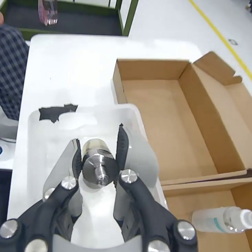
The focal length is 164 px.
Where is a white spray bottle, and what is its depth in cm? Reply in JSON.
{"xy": [228, 221], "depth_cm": 22.8}
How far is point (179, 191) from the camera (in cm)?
29.4
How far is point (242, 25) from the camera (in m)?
2.111
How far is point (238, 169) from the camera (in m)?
0.315
